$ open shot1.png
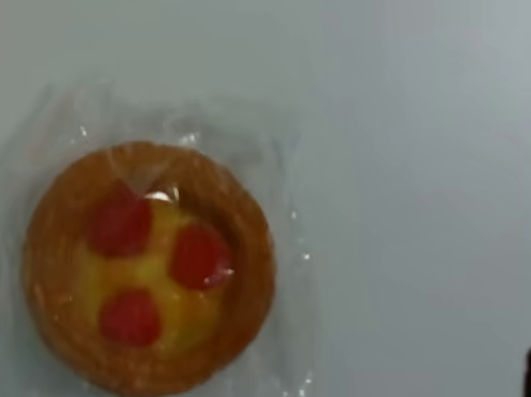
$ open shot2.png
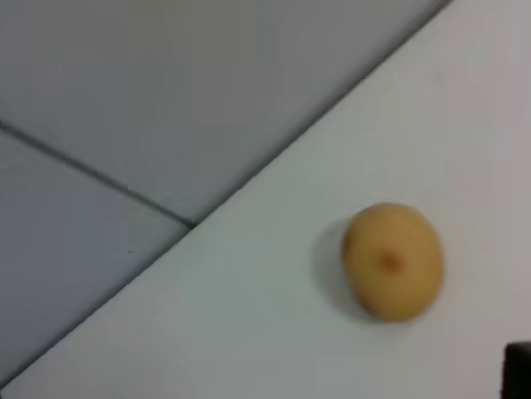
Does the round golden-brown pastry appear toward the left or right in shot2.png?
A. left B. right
B. right
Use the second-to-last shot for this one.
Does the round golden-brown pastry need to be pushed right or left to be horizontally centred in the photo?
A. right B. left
A. right
